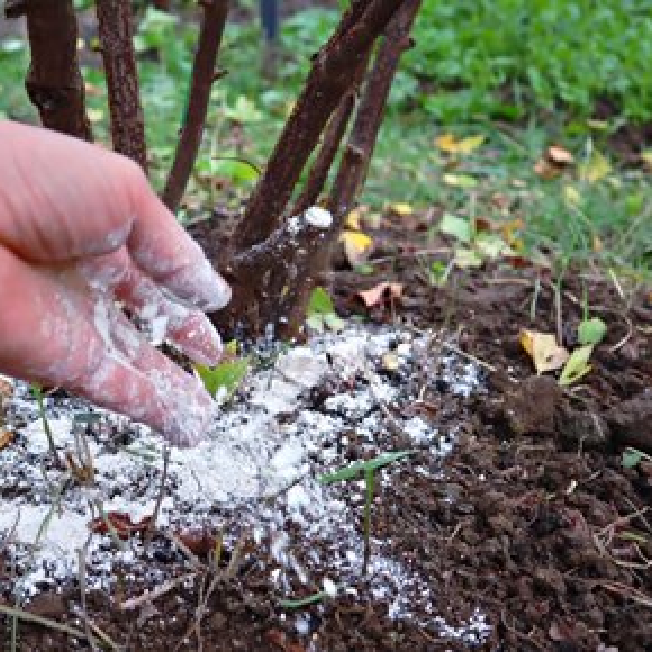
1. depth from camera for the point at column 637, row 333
approximately 97.1 centimetres
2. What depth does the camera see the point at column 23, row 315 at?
approximately 69.3 centimetres
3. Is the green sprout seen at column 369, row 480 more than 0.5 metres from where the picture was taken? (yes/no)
yes
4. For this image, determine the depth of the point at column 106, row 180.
approximately 68.6 centimetres
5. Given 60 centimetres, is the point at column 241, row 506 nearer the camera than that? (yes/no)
no
